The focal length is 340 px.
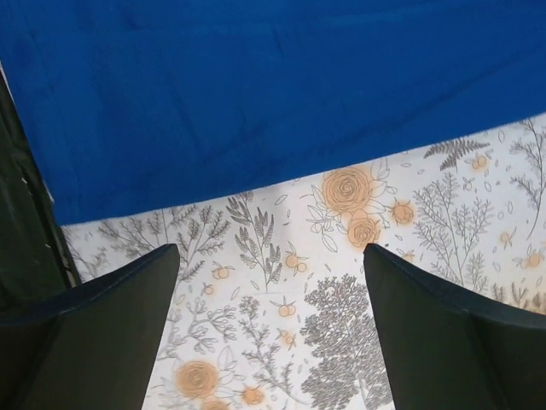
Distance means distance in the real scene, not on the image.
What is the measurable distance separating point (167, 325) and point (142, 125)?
17.1 cm

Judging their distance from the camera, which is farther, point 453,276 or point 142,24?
point 453,276

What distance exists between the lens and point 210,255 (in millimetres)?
285

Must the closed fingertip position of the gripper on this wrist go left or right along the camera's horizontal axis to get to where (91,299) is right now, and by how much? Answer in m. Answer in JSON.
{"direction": "left", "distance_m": 0.045}

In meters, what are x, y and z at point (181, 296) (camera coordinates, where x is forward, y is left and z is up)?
(0.290, 0.080, -0.076)

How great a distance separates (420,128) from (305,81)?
0.102 metres

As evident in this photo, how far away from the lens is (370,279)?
14.0 cm

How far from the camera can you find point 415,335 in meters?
0.096

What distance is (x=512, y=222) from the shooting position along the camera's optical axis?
1.016 feet

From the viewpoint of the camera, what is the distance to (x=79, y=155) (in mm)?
254

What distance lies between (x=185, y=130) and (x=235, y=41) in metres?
0.075

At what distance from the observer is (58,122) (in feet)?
0.804

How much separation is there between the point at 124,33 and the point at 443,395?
0.274 m

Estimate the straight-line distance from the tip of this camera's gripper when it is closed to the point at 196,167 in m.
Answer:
0.139

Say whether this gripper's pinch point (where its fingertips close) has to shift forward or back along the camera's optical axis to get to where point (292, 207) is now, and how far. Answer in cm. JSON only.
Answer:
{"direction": "forward", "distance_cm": 13.5}

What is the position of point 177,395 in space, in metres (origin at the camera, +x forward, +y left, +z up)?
(0.309, 0.090, -0.174)

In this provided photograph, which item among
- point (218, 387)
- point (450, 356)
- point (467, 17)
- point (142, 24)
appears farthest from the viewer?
point (218, 387)

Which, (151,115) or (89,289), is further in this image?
(151,115)

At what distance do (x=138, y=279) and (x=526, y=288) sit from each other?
37.0 centimetres

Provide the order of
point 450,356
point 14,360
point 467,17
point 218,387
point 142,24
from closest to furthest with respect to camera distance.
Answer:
point 14,360 < point 450,356 < point 142,24 < point 467,17 < point 218,387

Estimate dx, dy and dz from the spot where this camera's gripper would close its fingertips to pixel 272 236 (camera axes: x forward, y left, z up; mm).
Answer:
(138, -1, -4)

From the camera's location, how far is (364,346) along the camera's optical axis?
0.319m

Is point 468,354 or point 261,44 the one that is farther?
point 261,44

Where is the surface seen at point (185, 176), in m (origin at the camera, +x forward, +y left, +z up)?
(0.266, 0.070, 0.026)

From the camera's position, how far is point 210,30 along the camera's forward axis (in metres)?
0.241

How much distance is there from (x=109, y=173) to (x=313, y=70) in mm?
177

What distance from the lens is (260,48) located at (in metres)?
0.250
